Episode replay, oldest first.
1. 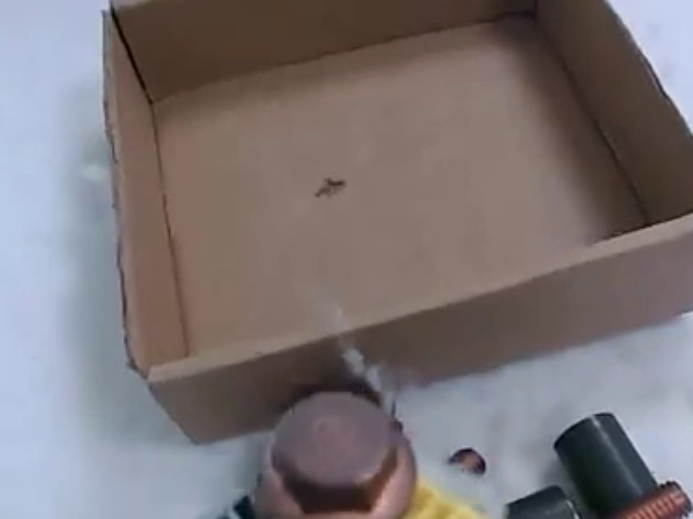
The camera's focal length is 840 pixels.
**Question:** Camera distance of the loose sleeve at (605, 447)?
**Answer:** Around 21.2 cm

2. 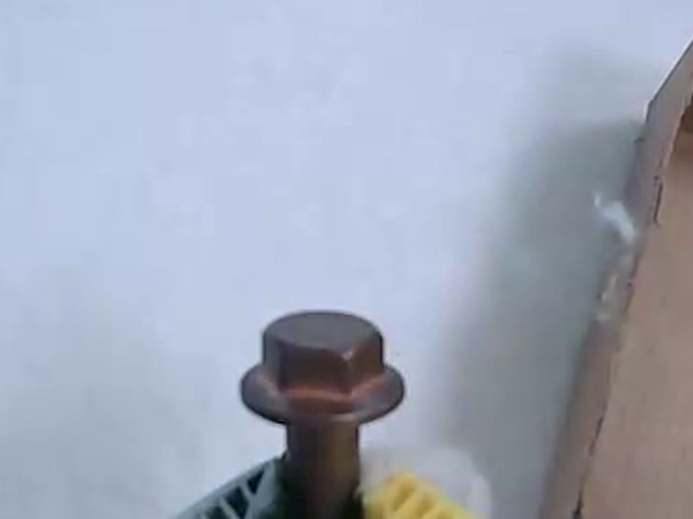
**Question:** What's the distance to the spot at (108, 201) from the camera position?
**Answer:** Around 24.4 cm

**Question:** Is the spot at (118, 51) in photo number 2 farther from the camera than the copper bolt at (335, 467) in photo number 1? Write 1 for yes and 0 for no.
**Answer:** 1

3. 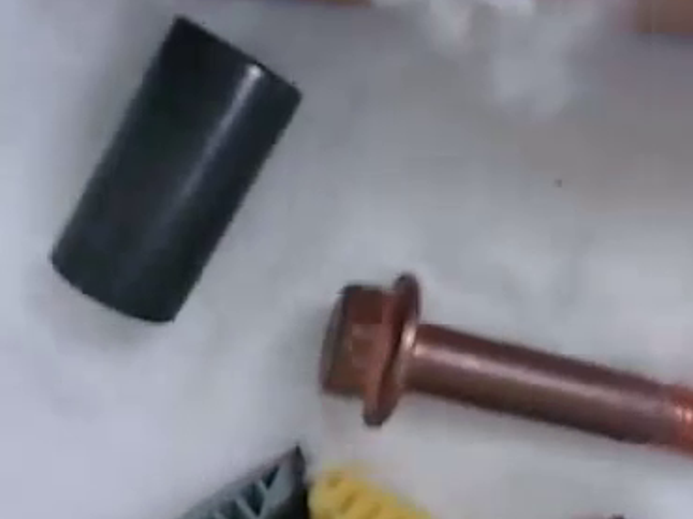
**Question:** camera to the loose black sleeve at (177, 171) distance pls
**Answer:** Around 10.8 cm

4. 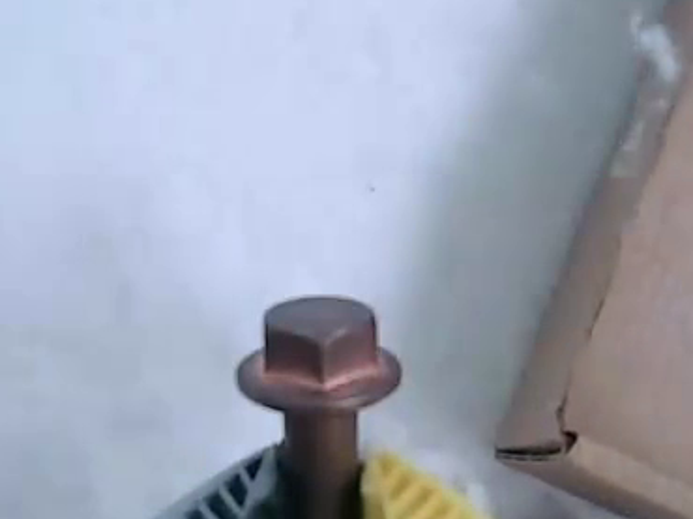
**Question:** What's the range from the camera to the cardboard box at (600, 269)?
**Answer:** Around 16.8 cm

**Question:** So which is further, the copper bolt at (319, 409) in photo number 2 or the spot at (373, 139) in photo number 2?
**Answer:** The spot at (373, 139) in photo number 2

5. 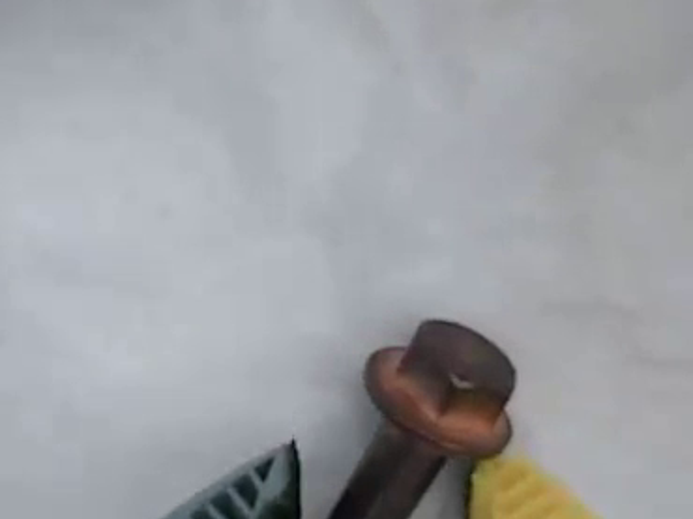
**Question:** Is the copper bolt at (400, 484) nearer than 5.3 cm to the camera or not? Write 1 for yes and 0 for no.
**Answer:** 0

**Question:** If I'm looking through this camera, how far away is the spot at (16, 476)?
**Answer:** Around 13.0 cm

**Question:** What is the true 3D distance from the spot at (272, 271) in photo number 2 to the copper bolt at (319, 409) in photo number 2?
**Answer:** Around 12.8 cm

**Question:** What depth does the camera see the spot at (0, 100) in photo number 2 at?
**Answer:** Around 25.8 cm

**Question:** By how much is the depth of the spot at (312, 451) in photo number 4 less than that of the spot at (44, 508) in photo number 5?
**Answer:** 2.1 cm

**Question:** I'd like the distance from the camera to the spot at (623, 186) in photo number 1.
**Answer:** Around 27.6 cm

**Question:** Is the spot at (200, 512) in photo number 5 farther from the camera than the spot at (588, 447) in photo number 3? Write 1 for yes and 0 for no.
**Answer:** 0

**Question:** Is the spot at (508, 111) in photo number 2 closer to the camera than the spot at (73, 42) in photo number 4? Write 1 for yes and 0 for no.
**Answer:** 0

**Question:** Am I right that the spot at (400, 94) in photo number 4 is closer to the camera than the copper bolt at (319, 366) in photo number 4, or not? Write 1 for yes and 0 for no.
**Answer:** 0

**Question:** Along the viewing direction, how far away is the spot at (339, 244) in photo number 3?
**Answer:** Around 12.7 cm

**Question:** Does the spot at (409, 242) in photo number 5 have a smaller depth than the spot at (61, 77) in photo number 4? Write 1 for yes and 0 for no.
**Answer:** 1

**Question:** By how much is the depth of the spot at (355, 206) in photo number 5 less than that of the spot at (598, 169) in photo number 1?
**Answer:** 16.9 cm

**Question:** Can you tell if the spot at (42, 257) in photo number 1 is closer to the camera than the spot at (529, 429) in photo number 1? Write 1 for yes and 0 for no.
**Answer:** 0

